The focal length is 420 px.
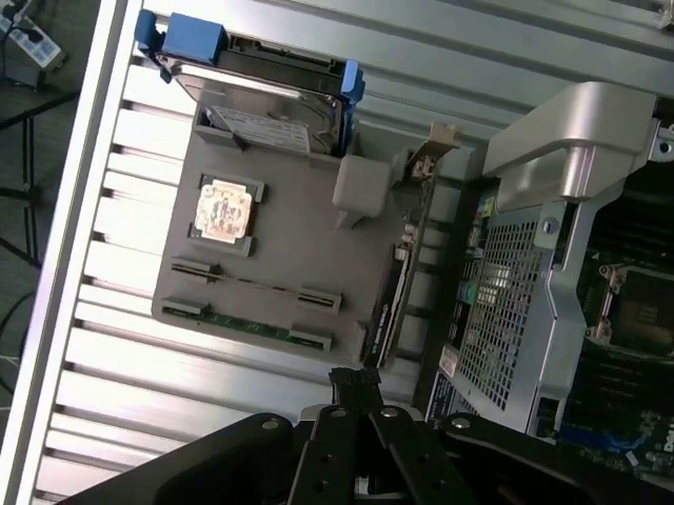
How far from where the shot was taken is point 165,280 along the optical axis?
0.360m

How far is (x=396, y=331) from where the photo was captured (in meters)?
0.318

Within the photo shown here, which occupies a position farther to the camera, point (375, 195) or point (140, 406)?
point (140, 406)

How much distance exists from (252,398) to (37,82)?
4.084 ft

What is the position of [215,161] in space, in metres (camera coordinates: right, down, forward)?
(-0.104, -0.083, 0.358)

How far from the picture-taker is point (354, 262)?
360 mm

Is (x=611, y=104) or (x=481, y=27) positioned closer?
(x=611, y=104)

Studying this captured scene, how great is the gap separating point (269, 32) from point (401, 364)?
31.9 cm

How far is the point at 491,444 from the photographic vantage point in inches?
3.75

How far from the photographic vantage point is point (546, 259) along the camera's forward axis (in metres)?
0.223

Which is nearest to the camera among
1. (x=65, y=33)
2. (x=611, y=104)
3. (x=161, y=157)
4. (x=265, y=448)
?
(x=265, y=448)

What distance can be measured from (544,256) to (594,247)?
6.55 inches

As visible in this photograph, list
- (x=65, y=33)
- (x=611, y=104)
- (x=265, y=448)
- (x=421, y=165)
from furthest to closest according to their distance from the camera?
(x=65, y=33) > (x=421, y=165) > (x=611, y=104) > (x=265, y=448)

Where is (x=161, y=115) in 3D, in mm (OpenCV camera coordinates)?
(-155, -127, 366)

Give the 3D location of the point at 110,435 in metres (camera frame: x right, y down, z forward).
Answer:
(-0.204, 0.161, 0.371)

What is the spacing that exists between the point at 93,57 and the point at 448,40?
0.316 metres

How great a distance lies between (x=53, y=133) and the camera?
3.856 feet

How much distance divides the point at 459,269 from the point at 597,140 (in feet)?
0.557

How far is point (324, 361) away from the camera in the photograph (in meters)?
0.370

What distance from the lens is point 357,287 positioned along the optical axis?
0.360 metres

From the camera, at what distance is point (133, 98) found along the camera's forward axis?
14.32 inches

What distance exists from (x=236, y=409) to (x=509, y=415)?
24.1cm

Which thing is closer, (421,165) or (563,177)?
(563,177)
